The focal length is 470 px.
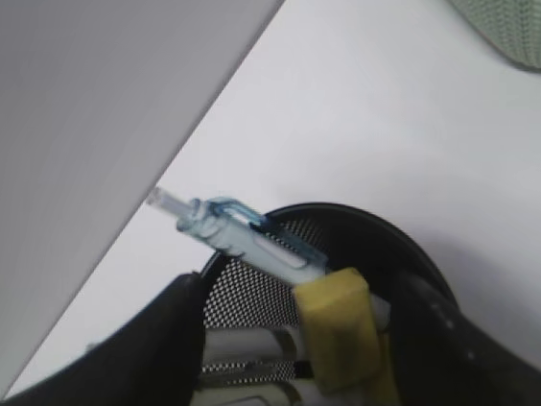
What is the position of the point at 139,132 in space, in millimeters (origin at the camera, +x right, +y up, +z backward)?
(-76, 41, -276)

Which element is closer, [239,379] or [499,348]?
[499,348]

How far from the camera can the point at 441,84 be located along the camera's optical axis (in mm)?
237

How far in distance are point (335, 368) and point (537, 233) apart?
0.405 ft

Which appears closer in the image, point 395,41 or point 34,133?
point 34,133

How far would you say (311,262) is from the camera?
142 millimetres

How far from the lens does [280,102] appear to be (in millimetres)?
275

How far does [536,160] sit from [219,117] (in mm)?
175

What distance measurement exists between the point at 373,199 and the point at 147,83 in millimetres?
139

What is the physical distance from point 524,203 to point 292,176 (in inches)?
4.44

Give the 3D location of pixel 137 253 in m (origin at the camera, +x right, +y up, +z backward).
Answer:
(-0.078, -0.030, -0.282)

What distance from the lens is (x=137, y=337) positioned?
0.288ft

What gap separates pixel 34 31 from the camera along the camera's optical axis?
207 millimetres

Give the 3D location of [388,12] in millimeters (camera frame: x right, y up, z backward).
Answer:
(67, 108, -262)

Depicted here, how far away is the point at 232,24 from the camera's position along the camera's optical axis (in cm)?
28.8

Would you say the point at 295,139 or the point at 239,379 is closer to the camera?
the point at 239,379

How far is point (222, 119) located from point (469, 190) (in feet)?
0.488

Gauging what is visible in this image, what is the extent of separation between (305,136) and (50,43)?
132 millimetres

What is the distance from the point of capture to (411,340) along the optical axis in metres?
0.103

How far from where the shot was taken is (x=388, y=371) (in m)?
0.129

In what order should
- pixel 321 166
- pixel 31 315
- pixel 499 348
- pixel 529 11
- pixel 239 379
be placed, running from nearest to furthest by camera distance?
pixel 499 348
pixel 239 379
pixel 529 11
pixel 321 166
pixel 31 315

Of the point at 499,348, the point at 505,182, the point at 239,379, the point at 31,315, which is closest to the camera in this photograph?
the point at 499,348

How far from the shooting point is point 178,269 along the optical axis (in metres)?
0.268
